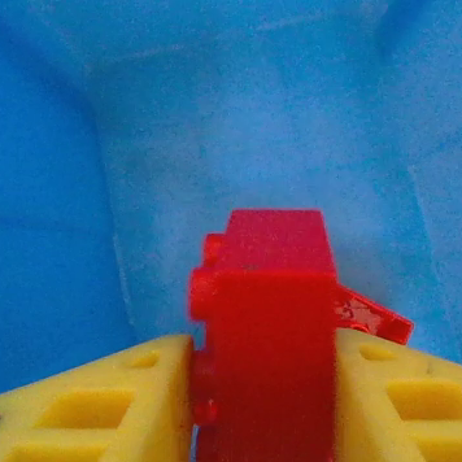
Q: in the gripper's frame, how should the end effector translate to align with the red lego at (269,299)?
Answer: Needs 0.1 cm right and 2.0 cm up to point at the red lego at (269,299).
